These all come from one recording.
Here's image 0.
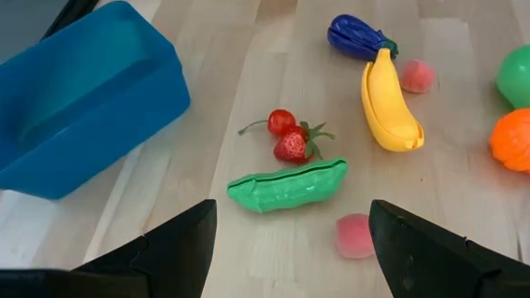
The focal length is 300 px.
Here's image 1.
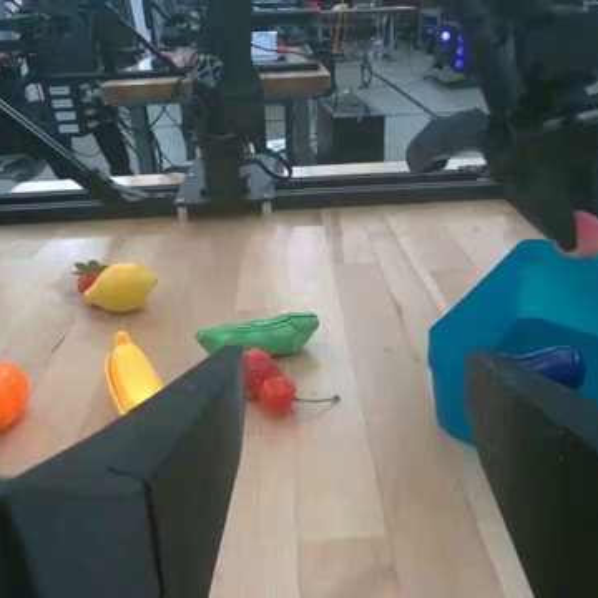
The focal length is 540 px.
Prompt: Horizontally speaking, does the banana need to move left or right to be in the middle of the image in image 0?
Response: left

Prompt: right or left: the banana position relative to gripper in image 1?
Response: left

